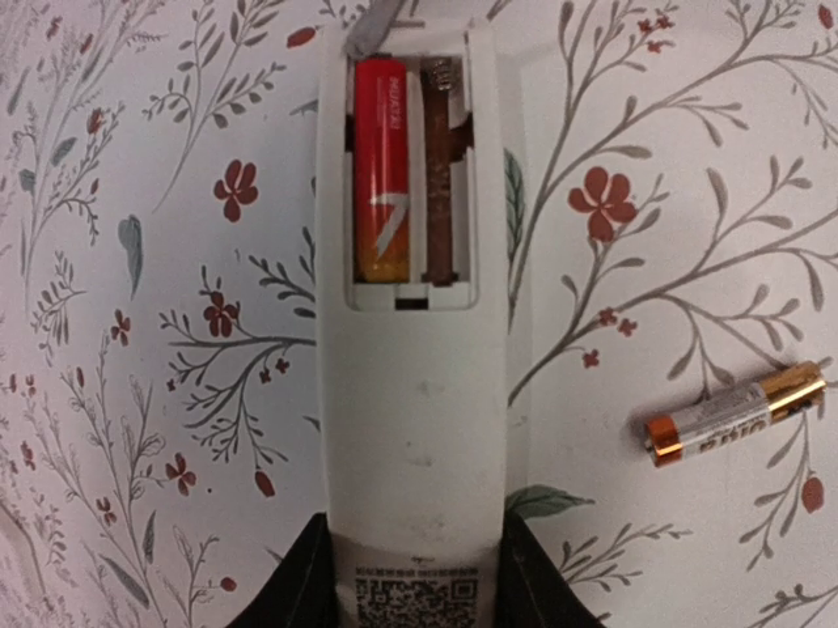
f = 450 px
Measured along the approach axis, the fingertips are short of the red battery at <382, 166> by 0.02 m.
Of the QR code label and the gold battery at <740, 411>, the one closer to the gripper's fingertips is the QR code label.
To point straight at the red battery at <382, 166>, the robot's hand shifts in its camera picture up.
